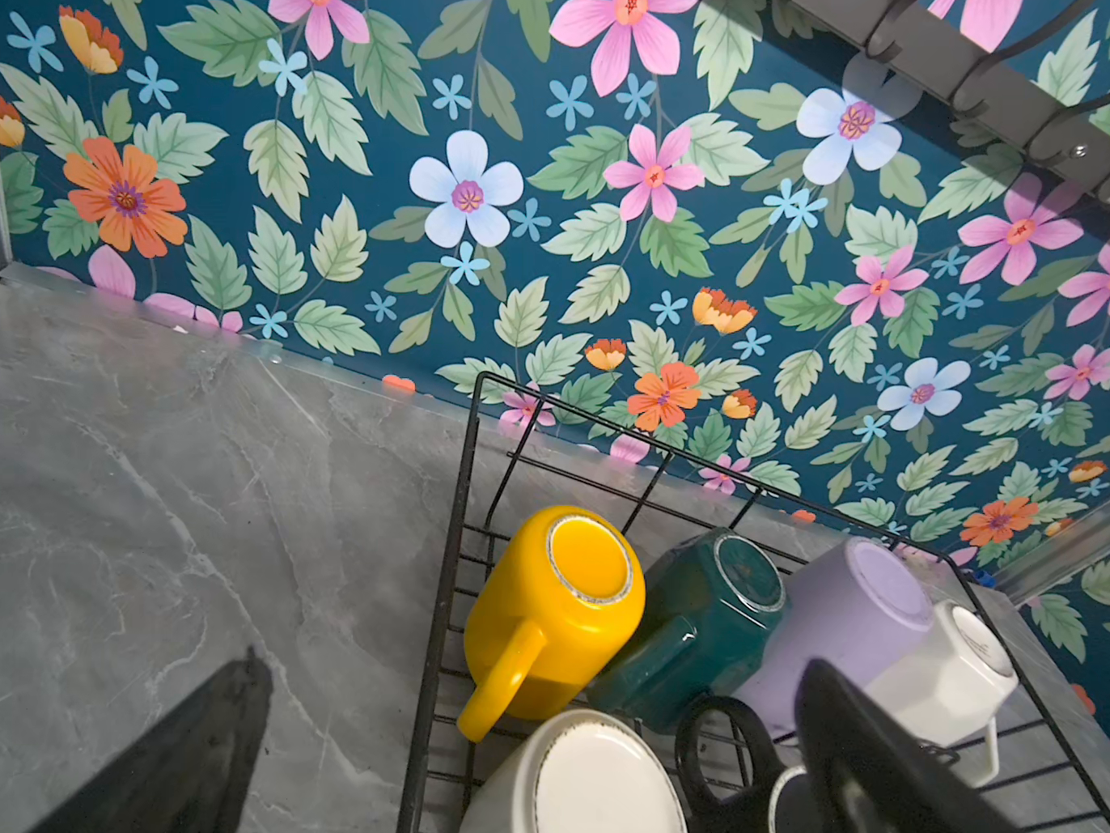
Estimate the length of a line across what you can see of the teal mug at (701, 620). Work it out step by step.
Physical span: about 12.3 cm
Edge pixels: (649, 727), (742, 537)
Span in the image = sqrt((742 - 649)^2 + (727 - 537)^2) = 212 px
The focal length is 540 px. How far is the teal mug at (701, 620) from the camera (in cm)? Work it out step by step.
Depth = focal length * physical span / span in the image = 540 * 12.3 / 212 = 31.3 cm
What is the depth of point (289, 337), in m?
0.503
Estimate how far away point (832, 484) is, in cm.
64.0
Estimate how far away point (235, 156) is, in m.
0.413
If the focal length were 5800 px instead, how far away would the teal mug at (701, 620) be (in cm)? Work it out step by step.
Depth = focal length * physical span / span in the image = 5800 * 12.3 / 212 = 336.5 cm
